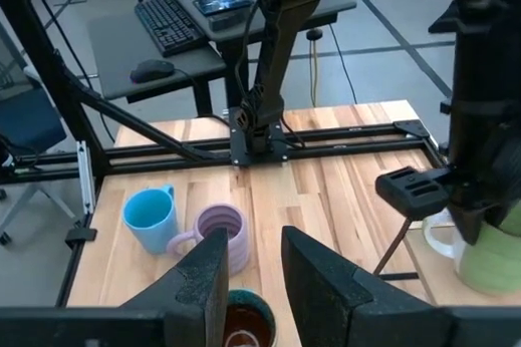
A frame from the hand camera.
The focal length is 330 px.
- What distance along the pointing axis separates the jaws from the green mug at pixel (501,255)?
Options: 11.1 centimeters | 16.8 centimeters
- 16.8 centimeters
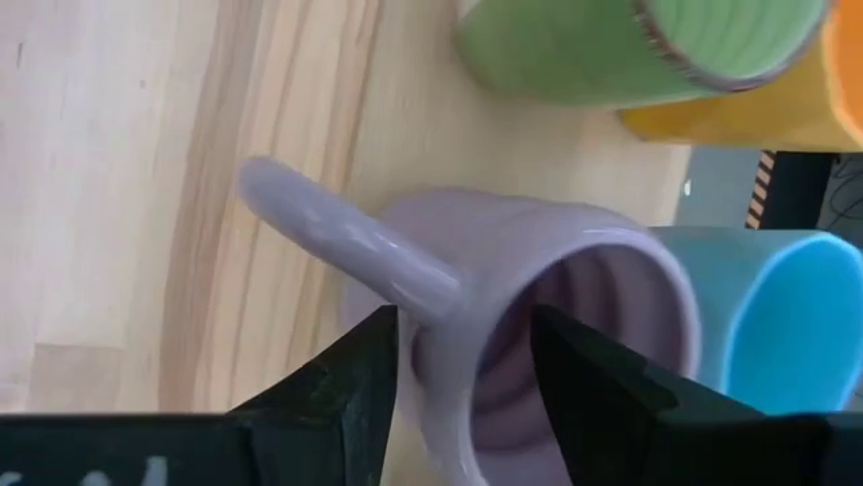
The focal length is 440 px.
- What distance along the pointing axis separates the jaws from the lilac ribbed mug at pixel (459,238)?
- 1.6 centimeters
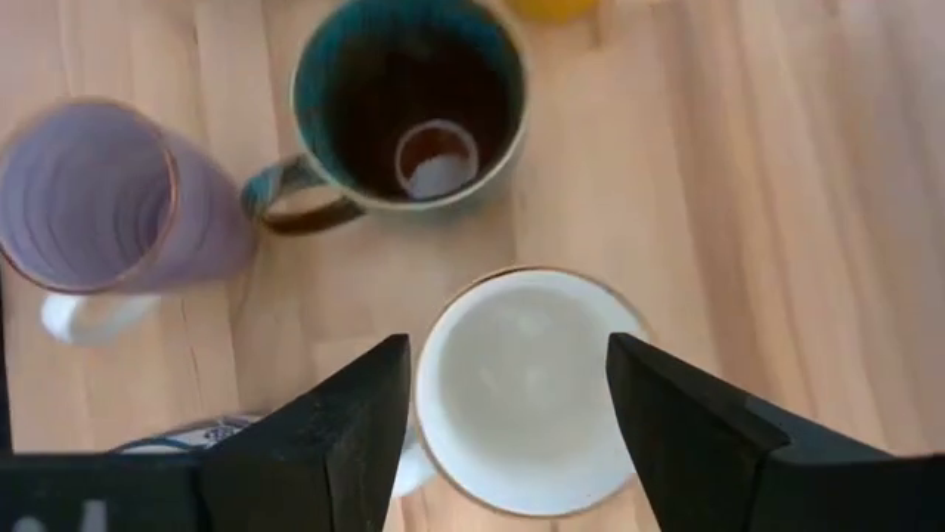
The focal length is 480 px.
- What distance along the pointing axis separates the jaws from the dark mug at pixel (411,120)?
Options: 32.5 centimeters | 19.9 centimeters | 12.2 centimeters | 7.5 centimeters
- 19.9 centimeters
